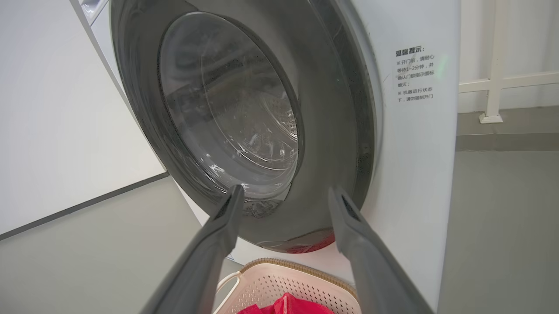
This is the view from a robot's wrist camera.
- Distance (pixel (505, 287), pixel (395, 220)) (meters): 0.402
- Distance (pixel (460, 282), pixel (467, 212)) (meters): 0.257
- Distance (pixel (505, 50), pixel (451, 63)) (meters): 1.044
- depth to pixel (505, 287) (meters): 0.433
